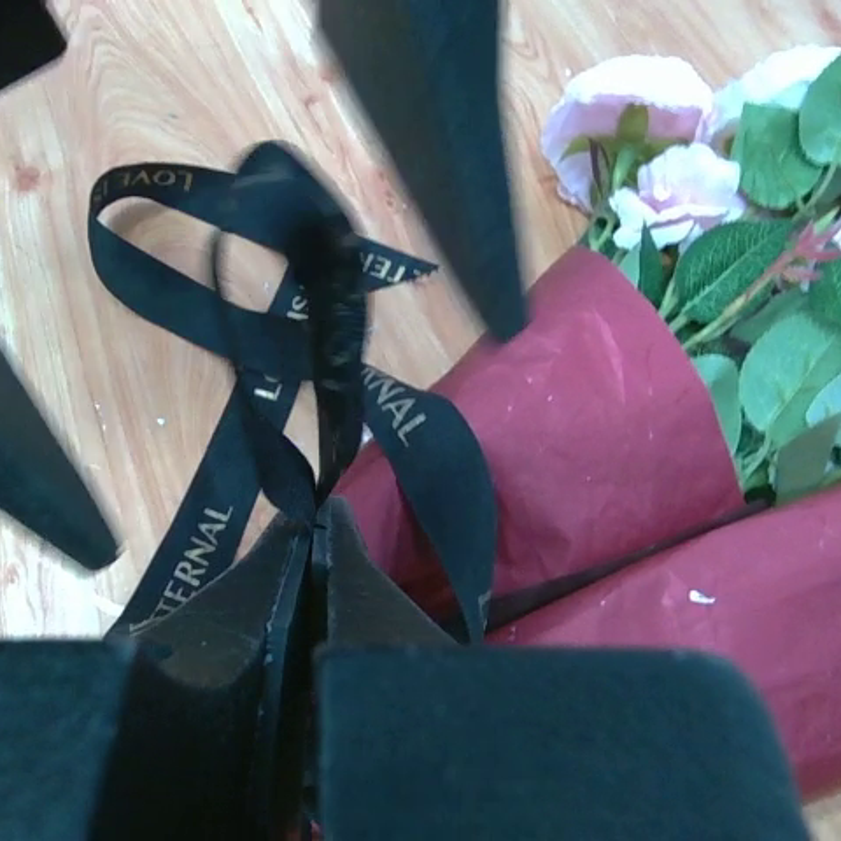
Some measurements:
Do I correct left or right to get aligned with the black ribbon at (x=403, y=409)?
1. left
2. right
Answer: 2
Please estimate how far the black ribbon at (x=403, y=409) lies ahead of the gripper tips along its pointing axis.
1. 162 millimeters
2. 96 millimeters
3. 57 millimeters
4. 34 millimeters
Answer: 3
